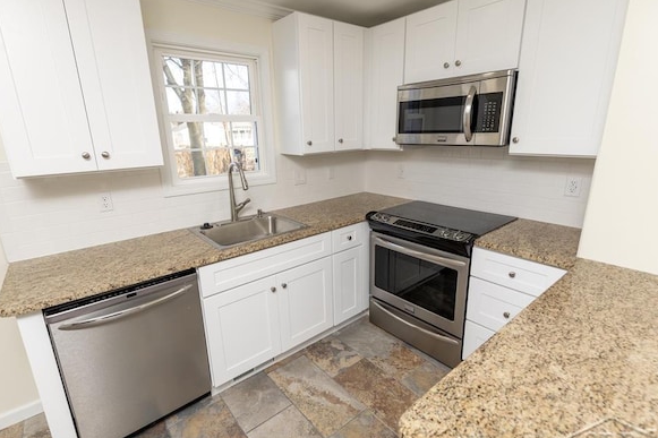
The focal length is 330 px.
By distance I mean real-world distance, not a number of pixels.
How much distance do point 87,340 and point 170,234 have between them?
2.60 ft

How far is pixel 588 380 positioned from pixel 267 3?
2.62m

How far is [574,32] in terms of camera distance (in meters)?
1.66

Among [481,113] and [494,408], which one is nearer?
[494,408]

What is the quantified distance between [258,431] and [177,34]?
235cm

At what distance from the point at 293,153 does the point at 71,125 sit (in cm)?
136

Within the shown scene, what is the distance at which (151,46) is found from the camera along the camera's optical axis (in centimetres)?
197

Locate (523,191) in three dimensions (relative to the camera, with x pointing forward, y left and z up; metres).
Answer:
(2.26, -1.31, 0.18)

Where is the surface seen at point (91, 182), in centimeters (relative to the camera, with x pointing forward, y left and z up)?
(185, 136, 21)

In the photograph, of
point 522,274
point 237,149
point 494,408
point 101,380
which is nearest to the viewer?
point 494,408

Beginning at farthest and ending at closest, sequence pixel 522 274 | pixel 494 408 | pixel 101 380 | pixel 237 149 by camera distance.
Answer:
pixel 237 149, pixel 522 274, pixel 101 380, pixel 494 408

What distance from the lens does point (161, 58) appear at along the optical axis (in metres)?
2.04

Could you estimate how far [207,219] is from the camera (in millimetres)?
2330

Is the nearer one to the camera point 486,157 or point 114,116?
point 114,116

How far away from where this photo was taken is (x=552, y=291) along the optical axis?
1.23 meters

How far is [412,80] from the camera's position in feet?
7.79

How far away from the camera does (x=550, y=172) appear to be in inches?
83.6

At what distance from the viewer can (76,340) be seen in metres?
1.41

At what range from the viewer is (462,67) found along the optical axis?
2.09 m

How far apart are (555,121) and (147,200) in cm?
240

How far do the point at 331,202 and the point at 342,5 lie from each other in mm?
1496

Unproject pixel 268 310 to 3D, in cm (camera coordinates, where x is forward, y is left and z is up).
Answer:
(206, 38, -57)

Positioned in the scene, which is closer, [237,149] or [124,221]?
[124,221]
